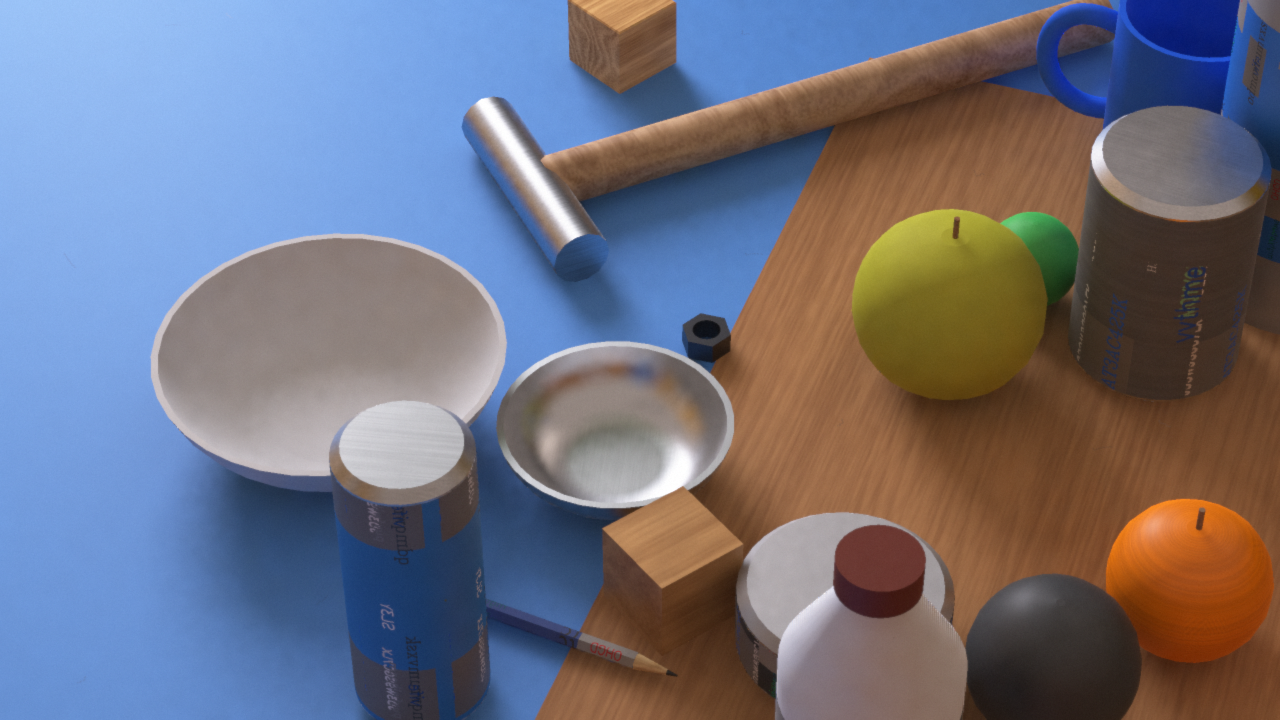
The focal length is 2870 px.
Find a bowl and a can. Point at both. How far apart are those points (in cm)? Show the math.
Bowl: pixel (614, 427), depth: about 122.1 cm
Can: pixel (1167, 252), depth: about 117.4 cm
Difference in the image plane: about 23.8 cm
Depth difference = 122.1 - 117.4 = 4.7 cm
Total distance = sqrt(difference in the image plane^2 + depth difference^2) = sqrt(23.8^2 + 4.7^2) = 24.3 cm
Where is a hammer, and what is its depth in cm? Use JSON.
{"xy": [732, 129], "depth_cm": 134.3}
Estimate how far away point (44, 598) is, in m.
1.158
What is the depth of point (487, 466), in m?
1.212
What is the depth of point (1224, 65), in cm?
126.9
